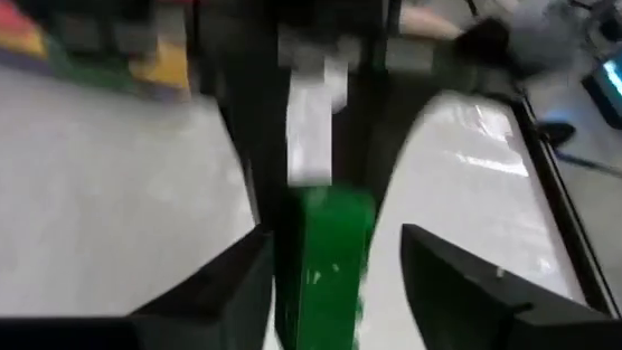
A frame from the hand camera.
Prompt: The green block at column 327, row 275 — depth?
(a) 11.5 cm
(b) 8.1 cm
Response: (a)

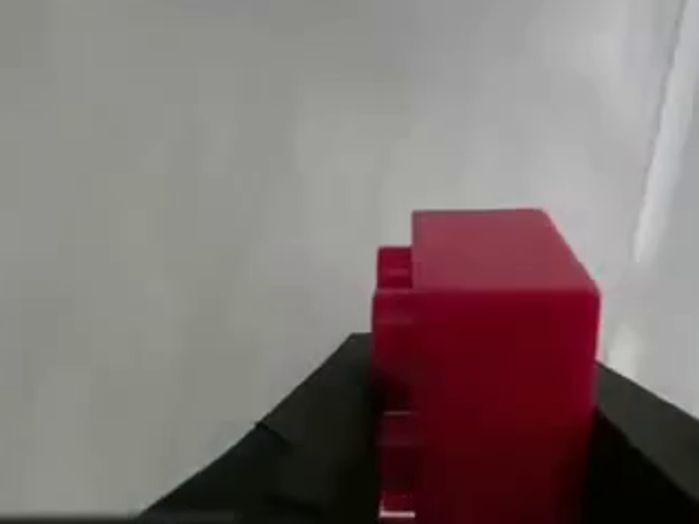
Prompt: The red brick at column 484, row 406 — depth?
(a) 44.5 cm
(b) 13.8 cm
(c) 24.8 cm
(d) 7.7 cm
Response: (d)

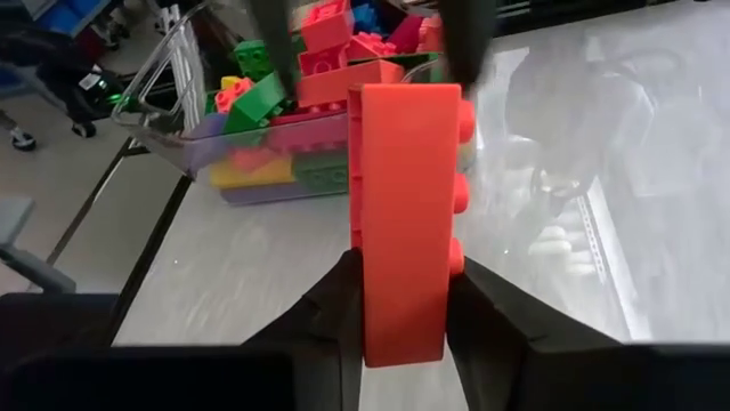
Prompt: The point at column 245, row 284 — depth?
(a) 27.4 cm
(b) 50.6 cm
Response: (a)

